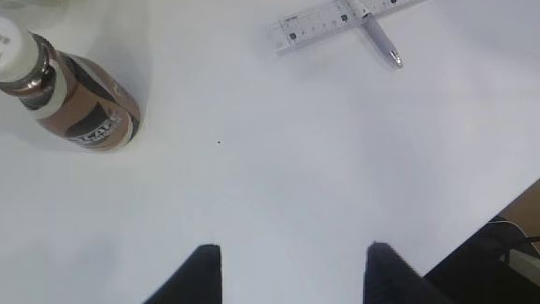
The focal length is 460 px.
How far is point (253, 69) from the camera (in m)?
0.408
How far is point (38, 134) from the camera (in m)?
0.394
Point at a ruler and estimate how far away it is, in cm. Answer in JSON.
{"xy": [301, 29], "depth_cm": 41.5}
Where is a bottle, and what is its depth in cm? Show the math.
Position in the image: (73, 99)
Opposite edges: (36, 119), (69, 55)
Apparent size = sqrt((69 - 36)^2 + (119 - 55)^2) = 72 px
Actual size: about 4.6 cm
Distance from the camera = focal length * actual size / apparent size = 460 * 4.6 / 72 = 29.4 cm
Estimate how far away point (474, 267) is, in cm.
77.6
